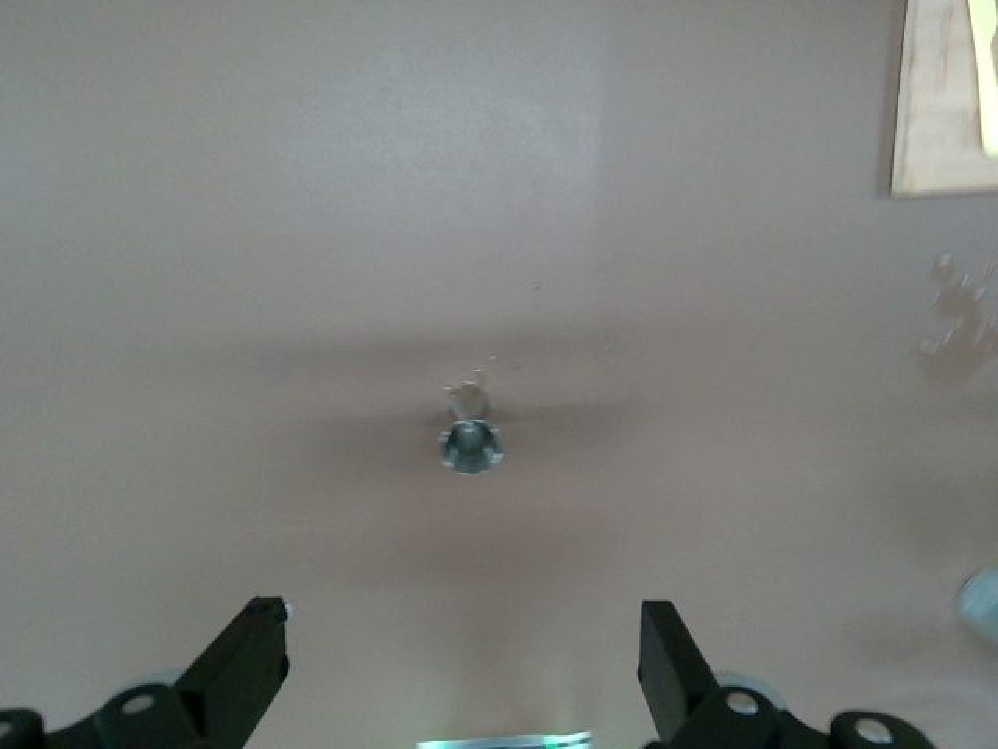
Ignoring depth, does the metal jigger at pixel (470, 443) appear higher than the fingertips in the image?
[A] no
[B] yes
B
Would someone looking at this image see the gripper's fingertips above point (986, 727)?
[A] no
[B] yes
B
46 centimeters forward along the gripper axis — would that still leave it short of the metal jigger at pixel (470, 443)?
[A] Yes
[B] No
B
